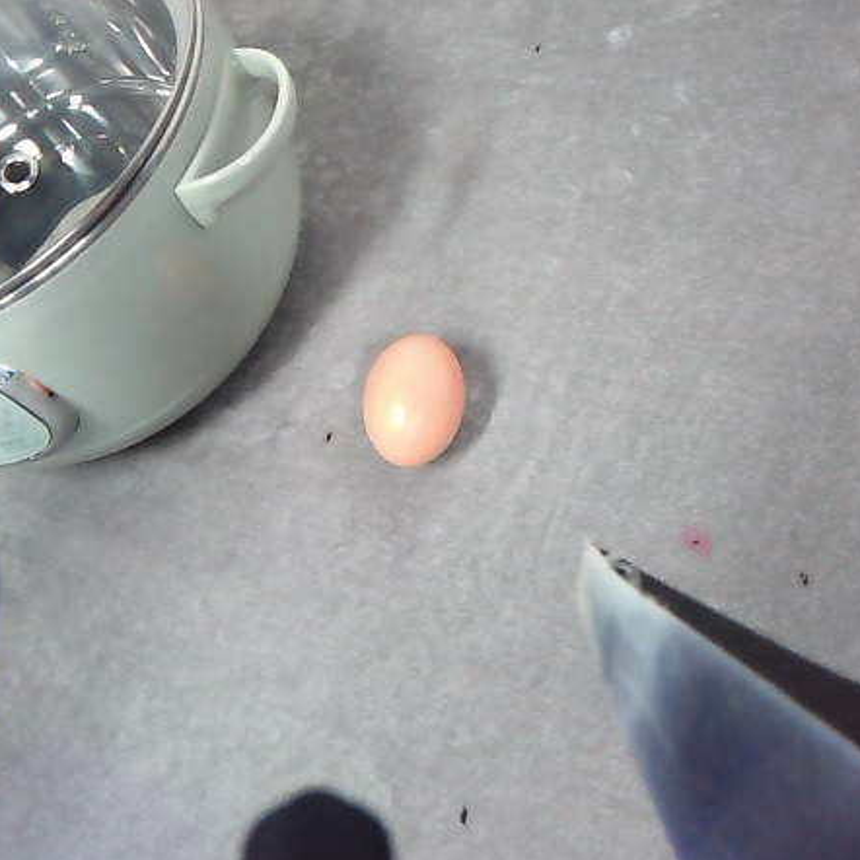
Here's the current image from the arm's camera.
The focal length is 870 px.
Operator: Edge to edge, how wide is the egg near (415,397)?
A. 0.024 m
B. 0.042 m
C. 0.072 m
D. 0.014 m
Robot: B
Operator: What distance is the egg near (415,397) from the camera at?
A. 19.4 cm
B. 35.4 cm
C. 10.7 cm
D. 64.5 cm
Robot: B
